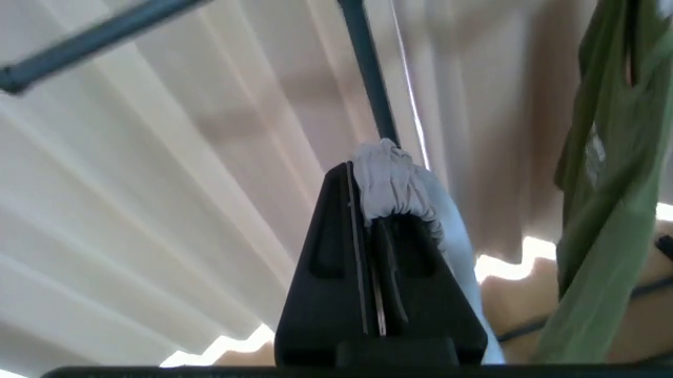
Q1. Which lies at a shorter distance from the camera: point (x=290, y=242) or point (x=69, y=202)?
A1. point (x=69, y=202)

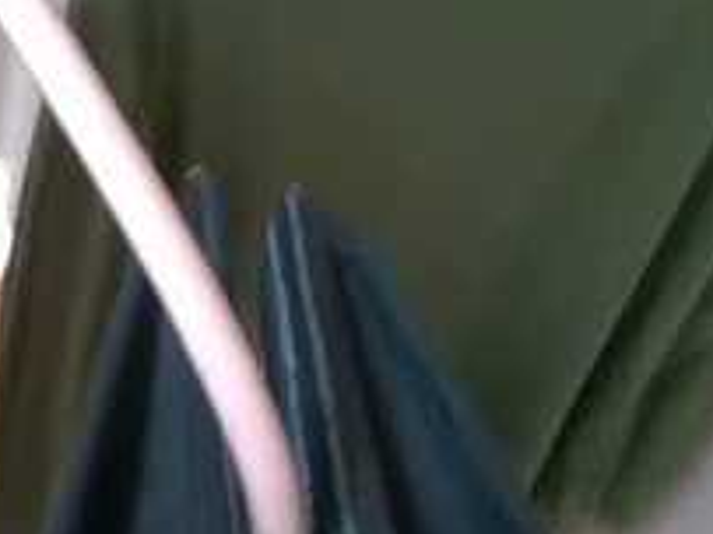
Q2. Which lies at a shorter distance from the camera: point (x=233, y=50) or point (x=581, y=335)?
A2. point (x=233, y=50)

